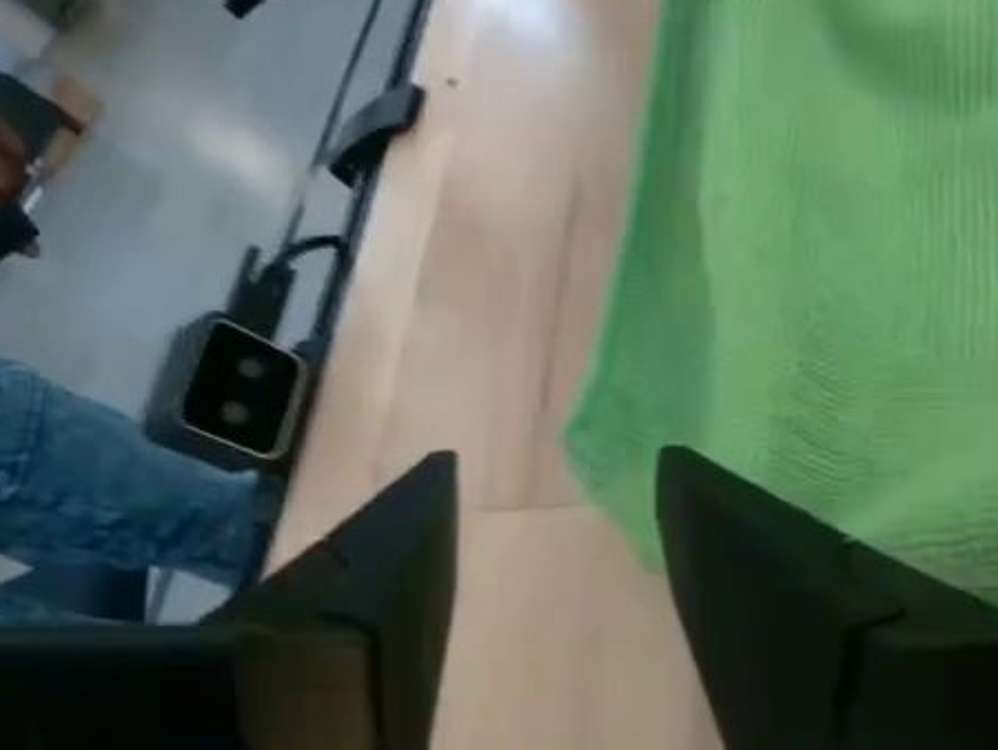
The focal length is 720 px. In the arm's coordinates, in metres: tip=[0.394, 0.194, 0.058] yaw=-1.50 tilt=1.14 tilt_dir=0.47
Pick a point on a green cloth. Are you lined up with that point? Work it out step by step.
Green cloth: pixel (899, 329)
Going straight down, the gripper lands at: (738, 589)
Offset right in the picture: about 0.048 m
Offset up in the picture: about 0.036 m
Picture right, in the arm's axes = (cos(yaw), sin(yaw)) = (cos(-1.50), sin(-1.50)) = (0.071, -0.997)
Picture up, in the arm's axes = (-sin(yaw), cos(yaw)) = (0.997, 0.071)
Move = offset right * picture right + offset up * picture up = 0.048 * (0.071, -0.997) + 0.036 * (0.997, 0.071) = (0.039, -0.045) m
Goal = tip + move = (0.394, 0.194) + (0.039, -0.045) = (0.433, 0.149) m
Length of the move = sqrt(0.039^2 + (-0.045)^2) = 0.060 m
Lined up (within 0.02 m)? 0.060 >= 0.02, so no
